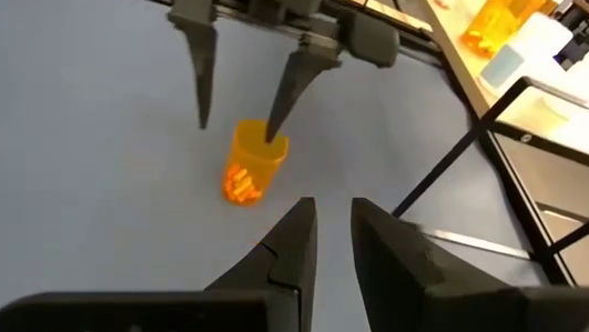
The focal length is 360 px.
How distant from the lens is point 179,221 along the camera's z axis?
0.278 metres

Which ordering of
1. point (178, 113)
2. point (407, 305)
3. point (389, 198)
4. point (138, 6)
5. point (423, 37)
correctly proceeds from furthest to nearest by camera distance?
1. point (423, 37)
2. point (138, 6)
3. point (389, 198)
4. point (178, 113)
5. point (407, 305)

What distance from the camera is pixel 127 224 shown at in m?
0.263

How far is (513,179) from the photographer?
46.2 cm

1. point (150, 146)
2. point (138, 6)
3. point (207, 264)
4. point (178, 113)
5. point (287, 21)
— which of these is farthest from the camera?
point (138, 6)

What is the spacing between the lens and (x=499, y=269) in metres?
0.369

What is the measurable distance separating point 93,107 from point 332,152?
23.3 cm

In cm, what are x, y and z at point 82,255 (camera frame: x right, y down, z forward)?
(-13.7, 5.8, 24.0)

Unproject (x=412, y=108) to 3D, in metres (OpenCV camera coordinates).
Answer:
(0.175, -0.086, 0.528)

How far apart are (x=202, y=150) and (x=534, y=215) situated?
1.276 feet

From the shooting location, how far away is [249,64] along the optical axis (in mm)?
446

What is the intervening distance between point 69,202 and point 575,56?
3822mm

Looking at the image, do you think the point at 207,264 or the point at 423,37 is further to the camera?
the point at 423,37

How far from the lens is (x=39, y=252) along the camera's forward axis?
232 millimetres

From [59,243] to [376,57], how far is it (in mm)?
241

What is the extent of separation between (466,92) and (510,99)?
53 mm

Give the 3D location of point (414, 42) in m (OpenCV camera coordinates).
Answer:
(0.227, -0.233, 0.669)

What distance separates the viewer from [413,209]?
38.2 centimetres

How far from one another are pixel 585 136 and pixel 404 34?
0.429 metres

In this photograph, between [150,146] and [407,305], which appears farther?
[150,146]

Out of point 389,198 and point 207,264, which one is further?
point 389,198

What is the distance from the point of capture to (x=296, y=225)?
0.280 feet

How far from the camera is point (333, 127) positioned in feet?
1.403
